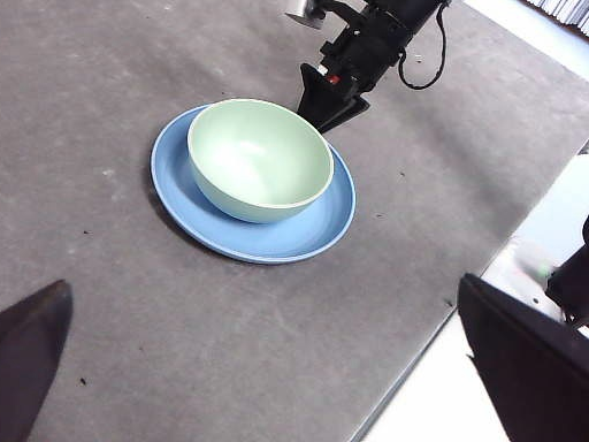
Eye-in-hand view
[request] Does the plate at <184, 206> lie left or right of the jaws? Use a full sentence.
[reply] The plate at <184, 206> lies to the gripper's left.
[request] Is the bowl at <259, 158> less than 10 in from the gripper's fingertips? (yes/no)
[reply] No.
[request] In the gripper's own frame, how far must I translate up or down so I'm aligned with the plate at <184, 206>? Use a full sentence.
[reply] Shift 5.0 in down.
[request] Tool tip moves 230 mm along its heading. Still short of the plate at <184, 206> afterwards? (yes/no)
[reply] Yes.
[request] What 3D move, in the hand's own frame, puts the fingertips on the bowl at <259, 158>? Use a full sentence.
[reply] Move the gripper 0.4 in left, 4.3 in down and 15.9 in forward.
